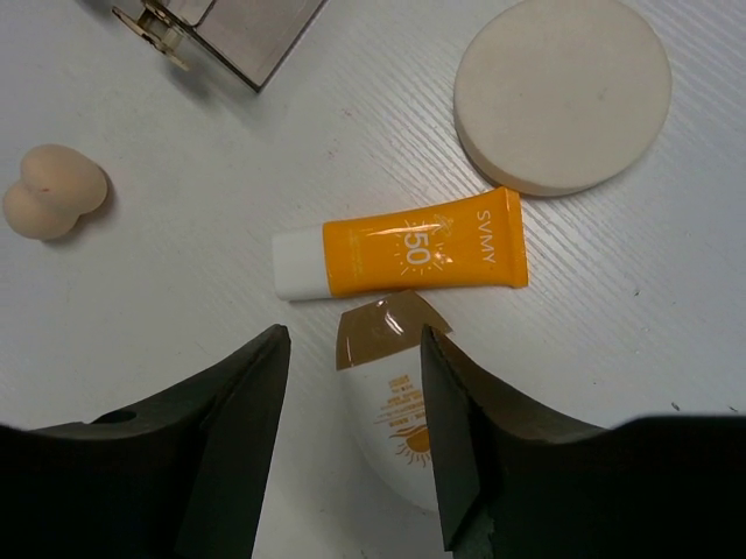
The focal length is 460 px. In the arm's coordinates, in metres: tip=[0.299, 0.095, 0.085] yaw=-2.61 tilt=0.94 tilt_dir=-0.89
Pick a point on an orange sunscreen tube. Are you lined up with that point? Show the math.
Orange sunscreen tube: pixel (467, 241)
Where the gripper would land, going straight down: (382, 328)
Offset right in the picture: about 0.037 m
Offset up in the picture: about 0.039 m
Picture right, in the arm's axes = (cos(yaw), sin(yaw)) = (cos(-2.61), sin(-2.61)) = (-0.862, -0.507)
Picture up, in the arm's axes = (-sin(yaw), cos(yaw)) = (0.507, -0.862)
Move = offset right * picture right + offset up * picture up = 0.037 * (-0.862, -0.507) + 0.039 * (0.507, -0.862) = (-0.012, -0.052) m
New position = tip + move = (0.299, 0.095) + (-0.012, -0.052) = (0.287, 0.043) m
Distance to move = sqrt((-0.012)^2 + (-0.052)^2) = 0.053 m
Lined up (within 0.02 m)? 0.053 >= 0.02, so no
